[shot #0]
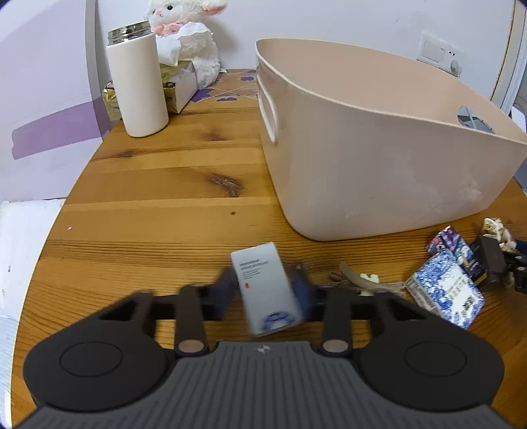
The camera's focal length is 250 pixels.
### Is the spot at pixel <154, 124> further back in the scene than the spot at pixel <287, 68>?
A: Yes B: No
A: Yes

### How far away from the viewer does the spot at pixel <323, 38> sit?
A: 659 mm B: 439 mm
B: 439 mm

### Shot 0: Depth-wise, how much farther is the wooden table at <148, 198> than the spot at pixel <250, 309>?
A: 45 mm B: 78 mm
B: 78 mm

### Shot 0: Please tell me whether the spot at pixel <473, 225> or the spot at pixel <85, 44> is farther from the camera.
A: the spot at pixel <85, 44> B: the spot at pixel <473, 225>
A: the spot at pixel <85, 44>

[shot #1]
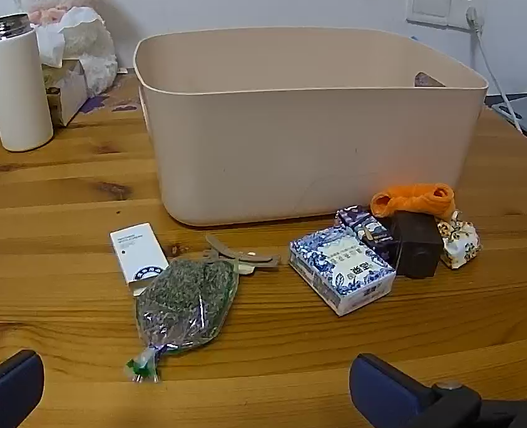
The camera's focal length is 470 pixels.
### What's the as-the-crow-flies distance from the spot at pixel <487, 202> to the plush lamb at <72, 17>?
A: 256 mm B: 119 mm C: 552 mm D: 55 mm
C: 552 mm

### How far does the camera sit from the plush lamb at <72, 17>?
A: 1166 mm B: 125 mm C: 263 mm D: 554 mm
D: 554 mm

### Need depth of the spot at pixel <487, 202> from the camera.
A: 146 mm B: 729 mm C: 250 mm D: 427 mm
D: 427 mm

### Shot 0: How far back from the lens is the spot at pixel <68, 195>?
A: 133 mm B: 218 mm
B: 218 mm

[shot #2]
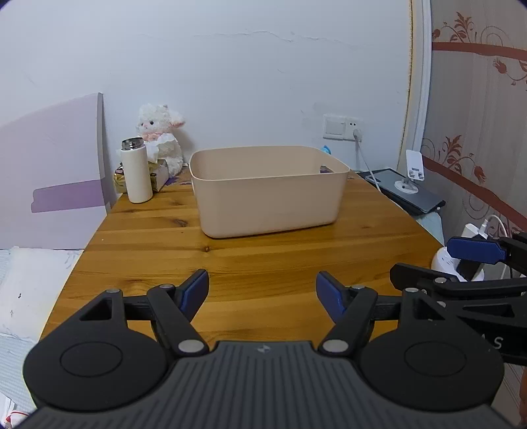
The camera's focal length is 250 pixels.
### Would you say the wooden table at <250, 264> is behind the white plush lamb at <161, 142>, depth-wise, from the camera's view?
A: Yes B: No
B: No

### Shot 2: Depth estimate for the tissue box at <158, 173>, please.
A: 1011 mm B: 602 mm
B: 602 mm

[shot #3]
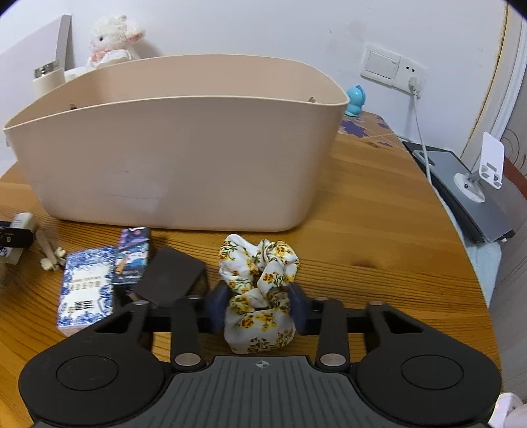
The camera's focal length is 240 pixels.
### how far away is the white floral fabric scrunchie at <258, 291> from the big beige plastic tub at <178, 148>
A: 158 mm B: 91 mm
B: 91 mm

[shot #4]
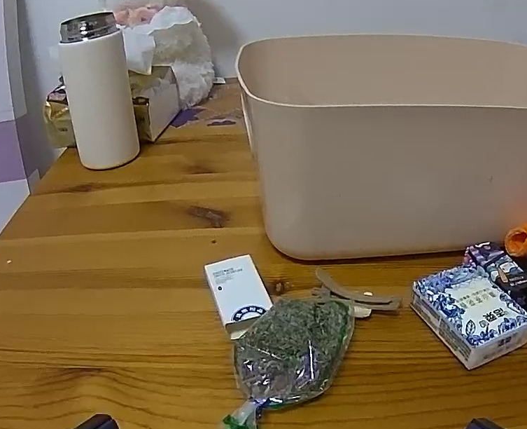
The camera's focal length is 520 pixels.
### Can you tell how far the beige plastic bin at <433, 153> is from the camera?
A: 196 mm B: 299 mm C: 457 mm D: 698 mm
B: 299 mm

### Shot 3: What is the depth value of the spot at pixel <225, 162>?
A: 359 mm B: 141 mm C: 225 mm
B: 141 mm

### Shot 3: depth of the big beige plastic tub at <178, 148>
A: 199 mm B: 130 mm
B: 130 mm

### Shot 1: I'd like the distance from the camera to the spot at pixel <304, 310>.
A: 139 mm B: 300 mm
B: 300 mm

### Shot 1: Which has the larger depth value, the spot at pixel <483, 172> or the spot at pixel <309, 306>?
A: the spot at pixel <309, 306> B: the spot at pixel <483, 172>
B: the spot at pixel <483, 172>

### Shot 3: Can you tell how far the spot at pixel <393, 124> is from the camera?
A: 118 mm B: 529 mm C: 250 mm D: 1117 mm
B: 529 mm

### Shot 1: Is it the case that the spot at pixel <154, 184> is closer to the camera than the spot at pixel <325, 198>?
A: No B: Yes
A: No

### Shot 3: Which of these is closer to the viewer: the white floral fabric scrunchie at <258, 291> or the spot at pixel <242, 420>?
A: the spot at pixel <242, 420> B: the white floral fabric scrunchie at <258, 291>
A: the spot at pixel <242, 420>

